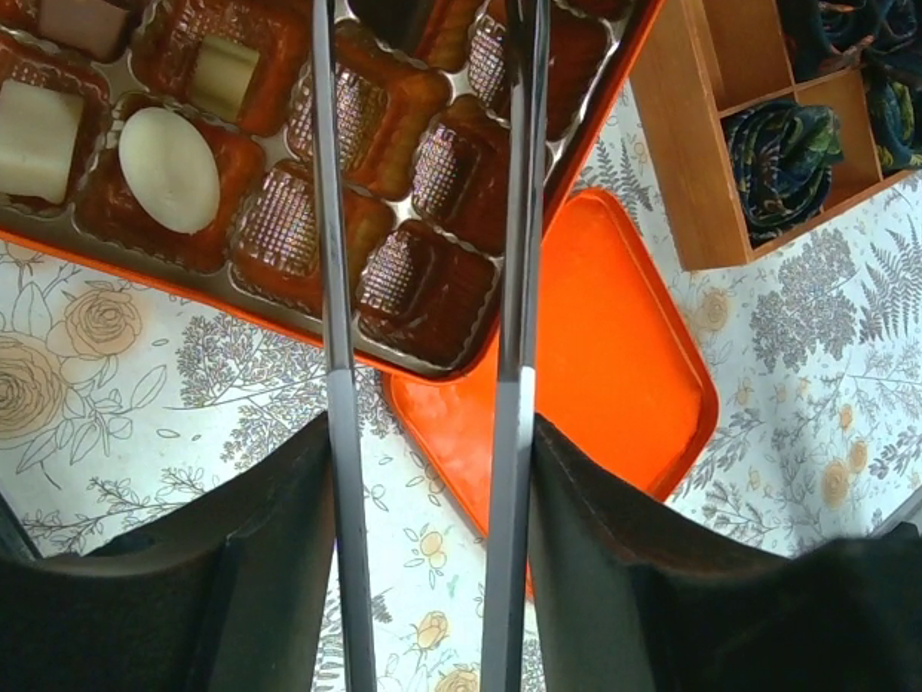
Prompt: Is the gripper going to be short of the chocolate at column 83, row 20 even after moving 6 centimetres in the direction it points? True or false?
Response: True.

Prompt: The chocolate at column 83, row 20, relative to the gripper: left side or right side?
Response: Left.

